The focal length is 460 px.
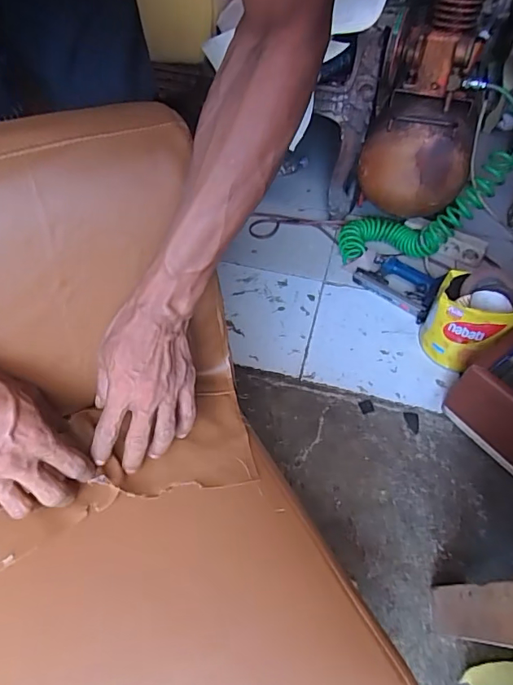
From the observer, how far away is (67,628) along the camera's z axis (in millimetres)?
377

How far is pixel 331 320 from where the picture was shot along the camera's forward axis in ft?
3.256

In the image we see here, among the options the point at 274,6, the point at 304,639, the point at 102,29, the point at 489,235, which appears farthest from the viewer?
the point at 489,235

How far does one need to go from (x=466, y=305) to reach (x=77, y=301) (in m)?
0.691

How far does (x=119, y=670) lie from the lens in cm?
36.1

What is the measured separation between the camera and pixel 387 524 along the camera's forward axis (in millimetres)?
729

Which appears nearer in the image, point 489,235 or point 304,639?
point 304,639

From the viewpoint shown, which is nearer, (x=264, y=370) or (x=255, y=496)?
(x=255, y=496)

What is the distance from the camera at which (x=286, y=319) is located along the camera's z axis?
98.5 centimetres

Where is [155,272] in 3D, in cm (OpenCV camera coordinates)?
(-8.9, -6.2, 40.3)

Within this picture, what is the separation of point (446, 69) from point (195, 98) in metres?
0.519

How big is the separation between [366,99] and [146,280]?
784mm

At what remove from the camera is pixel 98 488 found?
1.443 ft

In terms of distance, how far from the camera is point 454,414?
0.842 m

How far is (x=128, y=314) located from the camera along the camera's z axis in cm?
42.2

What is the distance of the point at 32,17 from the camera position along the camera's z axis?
42.7 centimetres

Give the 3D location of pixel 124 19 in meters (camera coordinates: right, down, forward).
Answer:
(-0.141, -0.344, 0.469)

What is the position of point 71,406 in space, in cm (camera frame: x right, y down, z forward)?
(-20.1, 6.8, 49.6)

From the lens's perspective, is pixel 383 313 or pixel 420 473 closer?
pixel 420 473

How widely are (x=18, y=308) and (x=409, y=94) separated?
3.112ft

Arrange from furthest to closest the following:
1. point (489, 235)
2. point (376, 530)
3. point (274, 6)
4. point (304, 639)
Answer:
1. point (489, 235)
2. point (376, 530)
3. point (304, 639)
4. point (274, 6)

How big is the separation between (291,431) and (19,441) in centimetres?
52.7

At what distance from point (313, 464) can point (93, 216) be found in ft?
1.835
